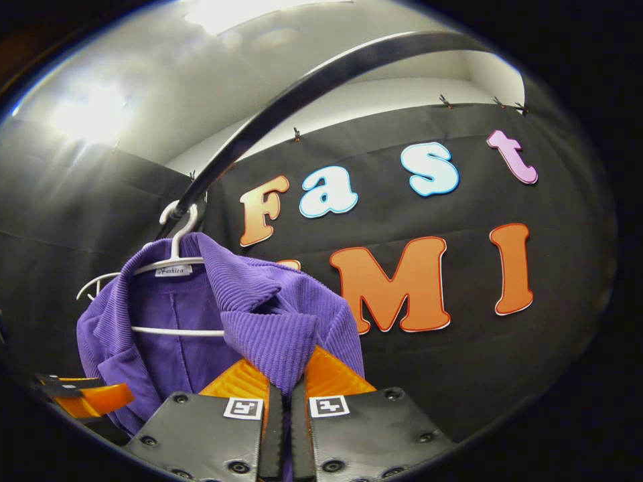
What's the 3D distance the jacket seen at (174, 334) to point (424, 253)?
about 66 cm

Estimate the distance from the camera to the jacket seen at (174, 334).
about 18 cm

Quick one: point (298, 156) or point (353, 200), which is farther out from the camera?
point (298, 156)

How much farther away does point (424, 253) sit than point (311, 346)?
about 51 cm

Guess how far point (143, 294) is from the lens.
about 20 cm

